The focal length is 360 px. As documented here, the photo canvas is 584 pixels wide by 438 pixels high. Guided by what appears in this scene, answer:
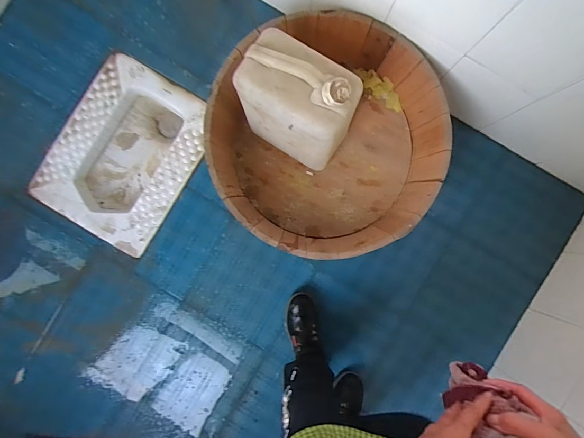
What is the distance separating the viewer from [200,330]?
1.046 meters

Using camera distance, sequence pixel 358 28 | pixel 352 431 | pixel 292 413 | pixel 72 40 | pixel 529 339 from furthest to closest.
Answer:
1. pixel 72 40
2. pixel 529 339
3. pixel 358 28
4. pixel 292 413
5. pixel 352 431

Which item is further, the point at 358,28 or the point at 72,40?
the point at 72,40

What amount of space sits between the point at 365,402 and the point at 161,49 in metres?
1.198

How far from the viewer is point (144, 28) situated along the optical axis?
1.082 m

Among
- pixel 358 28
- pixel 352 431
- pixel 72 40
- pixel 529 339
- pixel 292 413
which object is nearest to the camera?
pixel 352 431

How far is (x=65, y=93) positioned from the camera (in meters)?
1.123

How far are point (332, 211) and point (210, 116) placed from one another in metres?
0.406

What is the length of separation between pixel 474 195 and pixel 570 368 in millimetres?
476

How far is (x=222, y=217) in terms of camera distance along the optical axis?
3.467 ft

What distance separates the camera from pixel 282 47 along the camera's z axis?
2.376 feet

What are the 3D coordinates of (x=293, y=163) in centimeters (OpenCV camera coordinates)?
(0.5, -15.8, 102.0)

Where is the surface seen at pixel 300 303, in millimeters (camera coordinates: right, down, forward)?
(23, 240, 1009)

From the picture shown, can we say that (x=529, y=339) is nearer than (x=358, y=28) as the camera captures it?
No

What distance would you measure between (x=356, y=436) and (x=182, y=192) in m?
0.786

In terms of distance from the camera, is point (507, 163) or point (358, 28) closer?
point (358, 28)

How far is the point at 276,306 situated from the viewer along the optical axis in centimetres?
105.8

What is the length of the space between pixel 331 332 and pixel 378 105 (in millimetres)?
678

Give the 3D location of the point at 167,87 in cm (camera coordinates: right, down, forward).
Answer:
(-37.4, -39.8, 107.5)

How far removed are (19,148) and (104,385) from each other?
2.601 ft

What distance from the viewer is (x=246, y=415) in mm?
1040

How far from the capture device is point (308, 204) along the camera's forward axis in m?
0.997

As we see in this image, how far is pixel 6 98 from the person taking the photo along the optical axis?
1.132 metres
